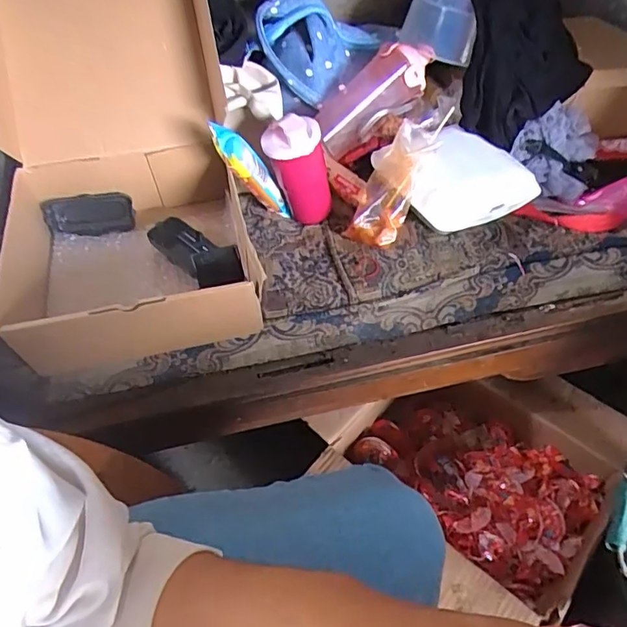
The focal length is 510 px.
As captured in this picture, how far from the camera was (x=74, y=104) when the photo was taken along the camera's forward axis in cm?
66.8

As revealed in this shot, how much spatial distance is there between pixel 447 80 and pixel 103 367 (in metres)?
0.632

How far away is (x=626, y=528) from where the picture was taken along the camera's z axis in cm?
53.7

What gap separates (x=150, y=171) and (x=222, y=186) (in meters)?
0.097

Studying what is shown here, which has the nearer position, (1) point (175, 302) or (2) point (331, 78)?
(1) point (175, 302)

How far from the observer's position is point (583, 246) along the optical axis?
676 millimetres

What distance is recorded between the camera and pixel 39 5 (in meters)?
0.668

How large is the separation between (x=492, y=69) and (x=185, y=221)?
469mm

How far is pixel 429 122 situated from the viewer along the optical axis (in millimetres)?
748

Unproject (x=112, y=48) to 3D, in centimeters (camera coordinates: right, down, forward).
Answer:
(-26.3, -34.7, 66.7)

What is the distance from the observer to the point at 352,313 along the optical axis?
0.632 m

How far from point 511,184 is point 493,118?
0.343ft

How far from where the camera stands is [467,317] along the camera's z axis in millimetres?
662

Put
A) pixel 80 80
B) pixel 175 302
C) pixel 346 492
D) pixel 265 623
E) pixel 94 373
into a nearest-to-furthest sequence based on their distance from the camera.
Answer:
pixel 265 623 → pixel 346 492 → pixel 175 302 → pixel 94 373 → pixel 80 80

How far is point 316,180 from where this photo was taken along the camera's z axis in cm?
66.9

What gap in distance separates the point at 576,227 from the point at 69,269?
26.64 inches

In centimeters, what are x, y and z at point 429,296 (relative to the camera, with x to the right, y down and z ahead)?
(14.7, -2.2, 64.6)

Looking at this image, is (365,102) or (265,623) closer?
(265,623)

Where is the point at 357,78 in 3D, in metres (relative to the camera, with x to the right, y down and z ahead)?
(0.070, -0.367, 0.798)

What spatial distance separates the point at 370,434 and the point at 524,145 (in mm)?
492

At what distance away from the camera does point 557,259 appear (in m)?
0.664

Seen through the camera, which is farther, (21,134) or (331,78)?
(331,78)

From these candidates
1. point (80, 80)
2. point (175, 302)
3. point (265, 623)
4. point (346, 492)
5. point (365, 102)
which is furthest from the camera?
point (365, 102)
